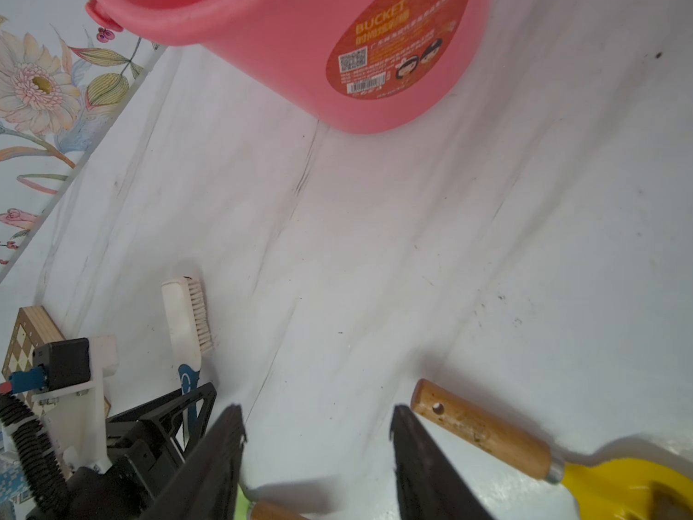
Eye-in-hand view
1. Where along the depth axis is the spot at (616, 110), counting from the camera in centimetres? Roughly is fine.
21cm
2. Distance of the spot at (415, 143) from the lens in centimetres? Roughly is fine.
25cm
3. Report the depth value at the spot at (203, 37). In centimetres, please. Roughly is fine.
11cm
4. Does the spot at (670, 280) or the spot at (324, 199) sit farther from the camera?
the spot at (324, 199)
5. If I'm looking through this camera, how far away is the spot at (615, 212) in centimetres? Roughly is fine.
21cm
6. Tell me the distance from the camera to the spot at (459, 264). In centimetres, please. Roughly is fine.
24cm
7. The spot at (415, 143) from the spot at (616, 110), distance in centimetres? Roughly is fine.
12cm
